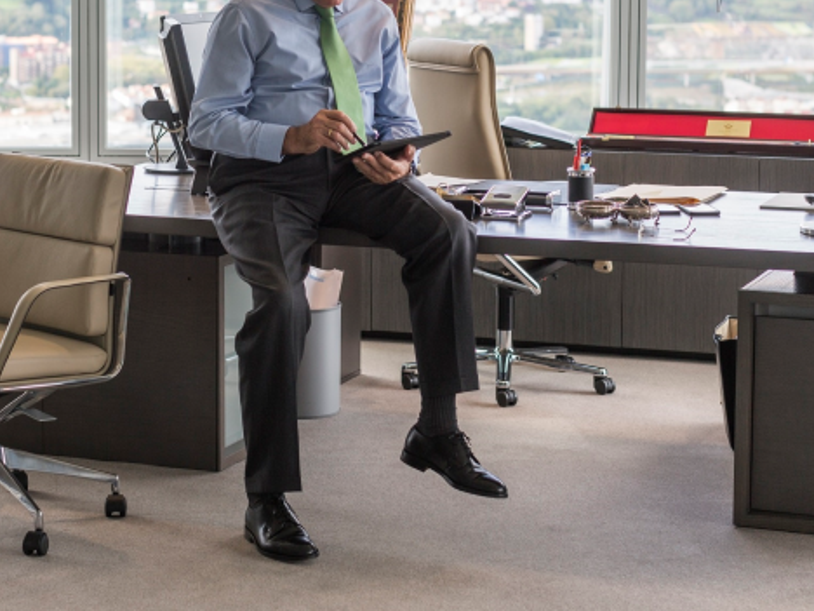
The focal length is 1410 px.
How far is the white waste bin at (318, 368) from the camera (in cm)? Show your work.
Endpoints: (318, 310), (318, 418)
Physical span ≈ 33.6 cm
Span in the image = 418 - 310 = 108 px
Distance = focal length × physical span / span in the image = 1410 × 33.6 / 108 = 438.7 cm
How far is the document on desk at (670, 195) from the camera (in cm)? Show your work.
Endpoints: (598, 194), (717, 198)
Physical span ≈ 32.4 cm
Span in the image = √((717 - 598)² + (198 - 194)²) = 119 px
Distance = focal length × physical span / span in the image = 1410 × 32.4 / 119 = 383.9 cm
